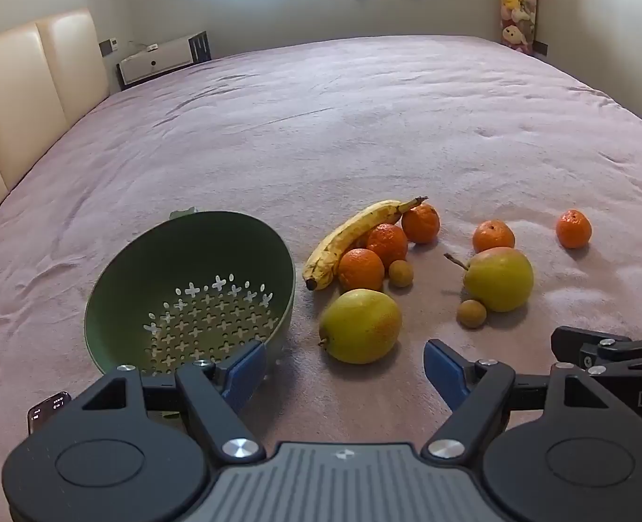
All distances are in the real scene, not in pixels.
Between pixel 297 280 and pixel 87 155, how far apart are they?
83.1 centimetres

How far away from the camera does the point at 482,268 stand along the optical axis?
0.973 feet

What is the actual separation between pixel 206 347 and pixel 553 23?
104.63 inches

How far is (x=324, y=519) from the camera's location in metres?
0.041

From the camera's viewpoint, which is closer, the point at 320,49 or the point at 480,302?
the point at 480,302

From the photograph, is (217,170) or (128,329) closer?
(128,329)

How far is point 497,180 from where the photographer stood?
1.483 feet

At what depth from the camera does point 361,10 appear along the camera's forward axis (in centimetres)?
186.8

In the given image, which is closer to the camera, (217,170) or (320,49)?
(217,170)

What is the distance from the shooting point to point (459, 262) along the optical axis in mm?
353

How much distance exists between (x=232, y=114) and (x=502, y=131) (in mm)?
608

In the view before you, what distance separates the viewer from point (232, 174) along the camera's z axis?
1.839 ft

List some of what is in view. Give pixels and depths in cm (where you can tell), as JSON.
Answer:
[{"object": "green colander bowl", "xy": [192, 288], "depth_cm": 37.4}, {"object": "phone", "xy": [47, 412]}, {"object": "white low cabinet", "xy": [160, 59], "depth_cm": 161.7}, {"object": "plush-toy holder", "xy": [519, 1], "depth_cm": 160.5}, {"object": "banana", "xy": [352, 238], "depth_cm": 37.8}, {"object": "cream headboard", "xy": [23, 85]}]

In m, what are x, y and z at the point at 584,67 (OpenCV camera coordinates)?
(1.591, -1.211, 1.451)

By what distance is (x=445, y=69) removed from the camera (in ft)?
2.927

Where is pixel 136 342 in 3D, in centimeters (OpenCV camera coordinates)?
(-18.7, 8.0, 31.3)

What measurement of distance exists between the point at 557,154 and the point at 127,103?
1.451m

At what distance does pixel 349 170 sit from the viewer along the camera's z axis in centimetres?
51.6
